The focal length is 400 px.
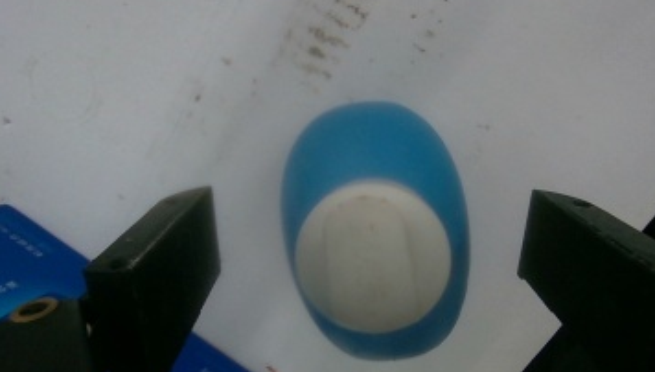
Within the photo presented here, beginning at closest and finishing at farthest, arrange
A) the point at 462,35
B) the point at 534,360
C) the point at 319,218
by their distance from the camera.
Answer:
1. the point at 319,218
2. the point at 462,35
3. the point at 534,360

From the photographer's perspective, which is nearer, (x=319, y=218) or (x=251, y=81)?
(x=319, y=218)

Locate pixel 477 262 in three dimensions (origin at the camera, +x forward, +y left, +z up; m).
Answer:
(0.269, -0.102, -0.052)

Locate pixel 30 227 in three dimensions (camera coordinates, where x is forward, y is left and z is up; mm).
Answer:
(295, 221, -31)

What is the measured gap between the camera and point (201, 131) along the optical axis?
27.8 cm

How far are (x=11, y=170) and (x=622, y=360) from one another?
37.3cm

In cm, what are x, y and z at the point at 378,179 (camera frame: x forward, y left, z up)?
(8.6, -1.1, 0.1)

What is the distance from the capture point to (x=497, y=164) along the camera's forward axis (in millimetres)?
258

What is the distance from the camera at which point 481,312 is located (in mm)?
273

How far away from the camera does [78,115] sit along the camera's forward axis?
28.7 centimetres

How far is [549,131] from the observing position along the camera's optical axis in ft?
0.826

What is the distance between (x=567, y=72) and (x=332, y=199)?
0.756ft

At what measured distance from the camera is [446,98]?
0.841 ft

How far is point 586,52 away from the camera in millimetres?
243

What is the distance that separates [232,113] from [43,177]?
15.6 cm

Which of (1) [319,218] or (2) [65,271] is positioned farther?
(2) [65,271]

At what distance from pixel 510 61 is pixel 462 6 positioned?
0.045 m

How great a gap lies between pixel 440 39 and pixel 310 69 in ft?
0.277

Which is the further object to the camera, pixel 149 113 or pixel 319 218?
pixel 149 113

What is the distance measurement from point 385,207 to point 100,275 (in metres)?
0.053

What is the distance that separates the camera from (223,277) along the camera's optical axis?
29.1 cm

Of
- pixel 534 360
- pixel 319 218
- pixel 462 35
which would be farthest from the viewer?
pixel 534 360

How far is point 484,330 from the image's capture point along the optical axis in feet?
0.901
